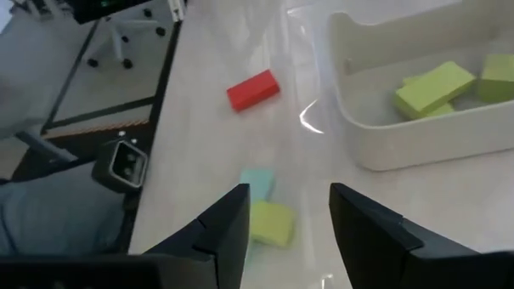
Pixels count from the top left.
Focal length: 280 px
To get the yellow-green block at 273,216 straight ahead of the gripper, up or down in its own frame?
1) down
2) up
1) down
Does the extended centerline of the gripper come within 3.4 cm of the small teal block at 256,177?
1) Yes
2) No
2) No
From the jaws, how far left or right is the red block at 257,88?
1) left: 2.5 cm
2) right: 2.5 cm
1) left: 2.5 cm
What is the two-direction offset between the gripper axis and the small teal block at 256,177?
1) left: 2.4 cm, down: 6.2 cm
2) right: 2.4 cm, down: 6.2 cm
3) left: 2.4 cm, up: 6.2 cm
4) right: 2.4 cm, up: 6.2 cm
1) left: 2.4 cm, down: 6.2 cm
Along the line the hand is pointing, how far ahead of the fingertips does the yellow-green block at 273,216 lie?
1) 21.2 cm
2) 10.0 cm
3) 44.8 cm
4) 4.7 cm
2) 10.0 cm
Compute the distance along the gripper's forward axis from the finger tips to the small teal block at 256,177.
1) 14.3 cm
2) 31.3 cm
1) 14.3 cm
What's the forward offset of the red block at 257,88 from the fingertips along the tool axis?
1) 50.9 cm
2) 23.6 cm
2) 23.6 cm
